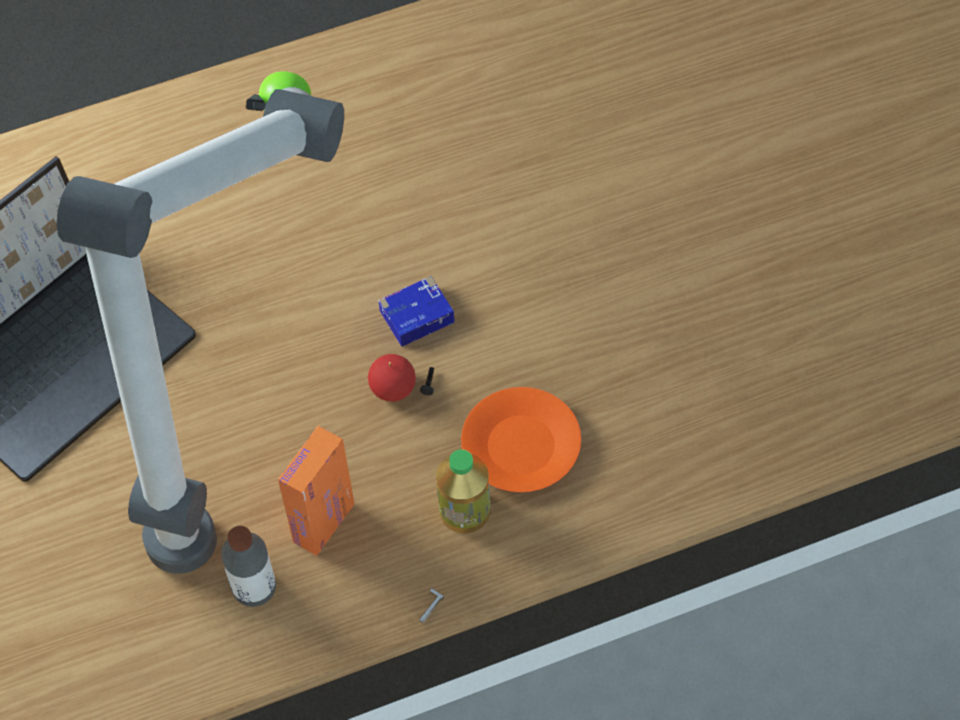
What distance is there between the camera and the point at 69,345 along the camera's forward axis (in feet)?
9.395

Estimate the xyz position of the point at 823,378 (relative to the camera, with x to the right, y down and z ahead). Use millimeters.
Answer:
(471, 25, 2816)

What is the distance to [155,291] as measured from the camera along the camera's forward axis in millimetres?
2921

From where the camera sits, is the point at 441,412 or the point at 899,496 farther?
the point at 899,496

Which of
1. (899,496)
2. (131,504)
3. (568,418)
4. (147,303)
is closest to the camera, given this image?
(147,303)

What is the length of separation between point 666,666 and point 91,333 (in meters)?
1.113

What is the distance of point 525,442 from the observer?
9.097ft

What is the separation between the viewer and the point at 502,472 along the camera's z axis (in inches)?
108.17

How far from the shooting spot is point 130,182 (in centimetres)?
218.6

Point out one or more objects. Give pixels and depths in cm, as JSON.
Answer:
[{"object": "box", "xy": [416, 311], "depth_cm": 285.5}, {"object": "laptop", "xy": [54, 331], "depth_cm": 287.6}]

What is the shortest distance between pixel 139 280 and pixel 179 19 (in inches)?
72.98

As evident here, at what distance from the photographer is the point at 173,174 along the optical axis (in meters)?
2.220

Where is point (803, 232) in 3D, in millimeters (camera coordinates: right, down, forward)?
(464, -183, 2941)

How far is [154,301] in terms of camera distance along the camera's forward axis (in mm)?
2898

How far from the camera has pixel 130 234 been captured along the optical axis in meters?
2.147

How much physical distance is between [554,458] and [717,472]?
0.219m

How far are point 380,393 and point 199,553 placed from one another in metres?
0.328
